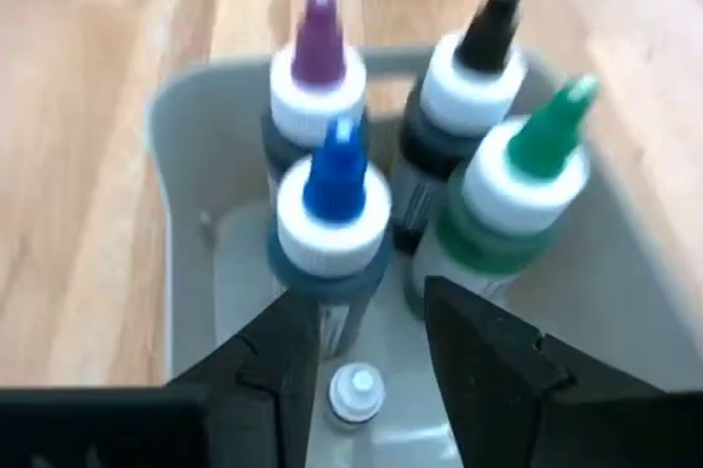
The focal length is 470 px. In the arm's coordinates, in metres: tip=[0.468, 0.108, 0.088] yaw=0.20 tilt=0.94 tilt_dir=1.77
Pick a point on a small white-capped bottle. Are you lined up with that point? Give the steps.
Small white-capped bottle: at (357, 392)
Where the gripper would land if lowered straight down: (359, 360)
Gap right in the image: about -0.001 m
Gap up in the image: about -0.011 m
Image right, in the arm's axes = (cos(yaw), sin(yaw)) = (cos(0.20), sin(0.20)) = (0.980, 0.199)
Image up, in the arm's axes = (-sin(yaw), cos(yaw)) = (-0.199, 0.980)
Move = gap right * image right + gap up * image up = -0.001 * (0.980, 0.199) + (-0.011) * (-0.199, 0.980) = (0.001, -0.011) m
Target = tip + move = (0.468, 0.108) + (0.001, -0.011) = (0.469, 0.097) m
Distance to move = sqrt(0.001^2 + (-0.011)^2) = 0.011 m
Lined up (within 0.02 m)? 0.011 < 0.02, so yes
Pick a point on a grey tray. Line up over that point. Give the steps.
Grey tray: at (178, 284)
Where the gripper would land if lowered straight down: (359, 360)
Gap right in the image: about -0.059 m
Gap up in the image: about 0.018 m
Image right, in the arm's axes = (cos(yaw), sin(yaw)) = (cos(0.20), sin(0.20)) = (0.980, 0.199)
Image up, in the arm's axes = (-sin(yaw), cos(yaw)) = (-0.199, 0.980)
Move = gap right * image right + gap up * image up = -0.059 * (0.980, 0.199) + 0.018 * (-0.199, 0.980) = (-0.061, 0.006) m
Target = tip + move = (0.468, 0.108) + (-0.061, 0.006) = (0.407, 0.114) m
Distance to move = sqrt((-0.061)^2 + 0.006^2) = 0.061 m
Lined up already (within 0.02 m)? 0.061 >= 0.02, so no
